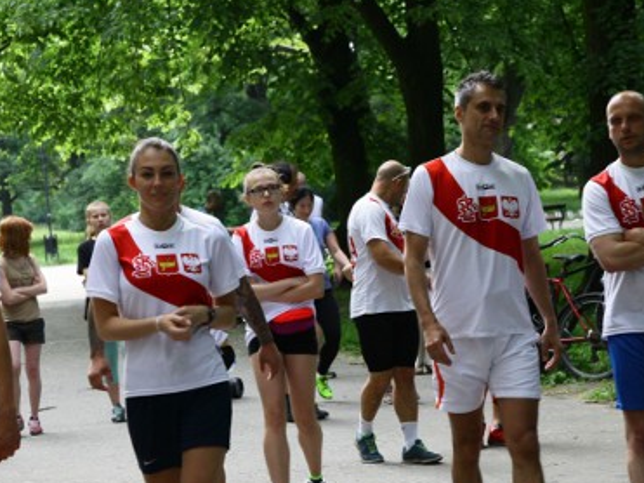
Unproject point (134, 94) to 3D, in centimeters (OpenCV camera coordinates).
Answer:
(-315, -246, 2692)

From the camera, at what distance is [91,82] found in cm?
2789

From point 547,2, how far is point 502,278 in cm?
1394

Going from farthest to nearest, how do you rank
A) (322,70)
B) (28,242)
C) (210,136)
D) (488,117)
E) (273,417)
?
(210,136) > (322,70) > (28,242) > (273,417) > (488,117)

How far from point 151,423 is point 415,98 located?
1681 cm

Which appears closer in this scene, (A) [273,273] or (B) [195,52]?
(A) [273,273]

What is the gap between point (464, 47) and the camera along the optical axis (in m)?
19.6

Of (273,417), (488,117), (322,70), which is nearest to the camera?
(488,117)

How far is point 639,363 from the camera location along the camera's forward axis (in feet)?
21.8

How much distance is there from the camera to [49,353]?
20357 mm

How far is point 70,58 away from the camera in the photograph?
2688 cm

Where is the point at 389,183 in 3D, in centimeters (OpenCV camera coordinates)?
(44, -38, 1035)

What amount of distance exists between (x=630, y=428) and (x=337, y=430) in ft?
17.5

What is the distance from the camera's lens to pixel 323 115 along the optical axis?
26.0m

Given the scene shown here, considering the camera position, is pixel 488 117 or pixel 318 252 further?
pixel 318 252

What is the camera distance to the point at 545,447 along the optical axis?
34.1 ft

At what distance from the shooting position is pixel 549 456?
10.0m

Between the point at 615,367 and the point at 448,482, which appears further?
the point at 448,482

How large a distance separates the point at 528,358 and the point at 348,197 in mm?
19203

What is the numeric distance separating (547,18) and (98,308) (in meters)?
16.4

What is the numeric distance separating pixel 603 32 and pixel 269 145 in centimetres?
1214

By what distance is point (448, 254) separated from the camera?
21.7 ft

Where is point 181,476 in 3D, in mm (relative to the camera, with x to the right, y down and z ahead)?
(-505, 844, 5738)
